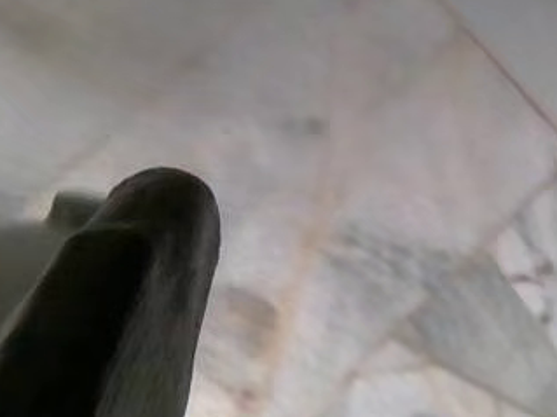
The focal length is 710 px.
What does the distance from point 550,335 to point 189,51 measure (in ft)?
1.430

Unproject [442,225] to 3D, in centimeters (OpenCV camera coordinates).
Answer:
(15.6, 1.6, 66.1)

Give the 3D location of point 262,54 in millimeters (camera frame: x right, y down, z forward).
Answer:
(-13, -140, 635)

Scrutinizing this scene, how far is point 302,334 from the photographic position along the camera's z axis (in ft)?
2.176

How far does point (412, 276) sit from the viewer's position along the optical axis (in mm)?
664

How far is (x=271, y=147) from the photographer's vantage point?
0.644 meters

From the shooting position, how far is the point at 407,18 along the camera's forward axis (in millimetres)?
642

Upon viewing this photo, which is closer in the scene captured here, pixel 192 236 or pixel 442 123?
pixel 192 236

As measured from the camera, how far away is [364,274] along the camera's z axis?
26.05 inches

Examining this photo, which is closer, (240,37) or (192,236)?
(192,236)

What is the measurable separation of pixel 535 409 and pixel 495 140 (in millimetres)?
264

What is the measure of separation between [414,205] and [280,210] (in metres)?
0.126

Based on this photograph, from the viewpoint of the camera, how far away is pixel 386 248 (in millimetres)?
660

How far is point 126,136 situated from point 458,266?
32.8 centimetres

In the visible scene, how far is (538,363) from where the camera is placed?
0.679 meters

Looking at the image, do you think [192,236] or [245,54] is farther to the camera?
[245,54]

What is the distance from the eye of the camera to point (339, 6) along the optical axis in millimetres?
636

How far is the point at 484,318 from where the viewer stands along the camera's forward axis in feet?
2.203

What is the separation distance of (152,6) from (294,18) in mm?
126

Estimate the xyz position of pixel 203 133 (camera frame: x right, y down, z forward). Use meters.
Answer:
(-0.066, -0.069, 0.639)
